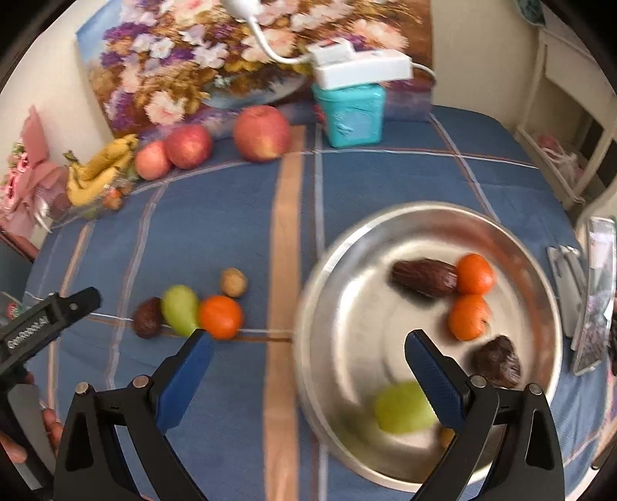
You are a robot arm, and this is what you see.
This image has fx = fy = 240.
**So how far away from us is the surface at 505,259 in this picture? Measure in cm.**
It's about 16.4 cm away.

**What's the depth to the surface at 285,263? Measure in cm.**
Estimated at 21.1 cm.

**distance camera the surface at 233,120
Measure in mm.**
Roughly 318 mm from the viewpoint.

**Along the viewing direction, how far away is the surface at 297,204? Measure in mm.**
Around 236 mm.

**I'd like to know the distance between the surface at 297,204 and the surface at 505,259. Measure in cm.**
21.6 cm

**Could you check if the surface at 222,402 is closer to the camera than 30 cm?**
yes

